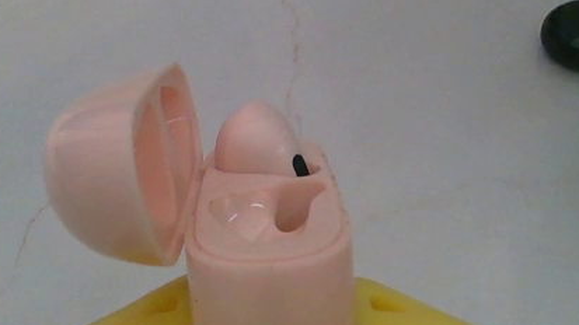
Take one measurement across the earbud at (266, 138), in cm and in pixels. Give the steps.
Real size ≈ 1.2 cm
Edge pixels: (218, 135), (297, 140)
Size in the image = √((297 − 218)² + (140 − 135)²) = 79 px
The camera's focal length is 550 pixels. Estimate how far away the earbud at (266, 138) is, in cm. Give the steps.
Depth = focal length × real size ÷ size in the image = 550 × 1.2 ÷ 79 = 8.4 cm
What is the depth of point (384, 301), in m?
0.080
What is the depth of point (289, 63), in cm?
35.1
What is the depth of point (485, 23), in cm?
34.0
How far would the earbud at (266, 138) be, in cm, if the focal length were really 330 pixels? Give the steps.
Depth = focal length × real size ÷ size in the image = 330 × 1.2 ÷ 79 = 5.0 cm
